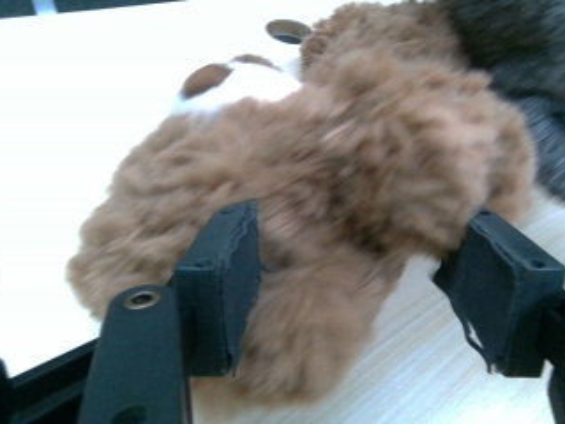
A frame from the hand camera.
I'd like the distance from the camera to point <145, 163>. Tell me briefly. About 10.8 centimeters from the camera.
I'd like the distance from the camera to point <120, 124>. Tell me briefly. About 28.1 centimeters from the camera.
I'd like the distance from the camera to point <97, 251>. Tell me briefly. About 10.2 centimeters from the camera.
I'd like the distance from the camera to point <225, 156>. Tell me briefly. About 10.0 centimeters from the camera.
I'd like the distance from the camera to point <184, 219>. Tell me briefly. About 10.0 centimeters from the camera.
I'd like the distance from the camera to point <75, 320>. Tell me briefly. About 19.4 centimeters from the camera.
